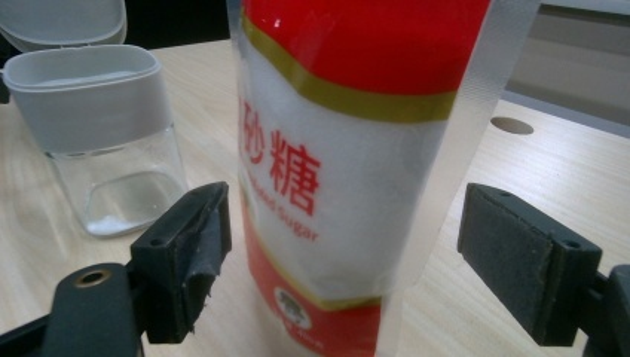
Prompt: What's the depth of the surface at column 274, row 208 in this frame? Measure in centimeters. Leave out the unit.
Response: 11.3

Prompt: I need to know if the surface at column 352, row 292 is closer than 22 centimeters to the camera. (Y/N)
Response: Y.

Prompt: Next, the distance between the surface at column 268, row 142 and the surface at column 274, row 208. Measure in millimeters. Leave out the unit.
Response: 25

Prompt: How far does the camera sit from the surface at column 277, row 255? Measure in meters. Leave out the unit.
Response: 0.124

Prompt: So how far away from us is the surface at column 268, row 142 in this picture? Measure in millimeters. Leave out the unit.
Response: 102

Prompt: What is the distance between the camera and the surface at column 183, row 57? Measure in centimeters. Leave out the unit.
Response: 55.7

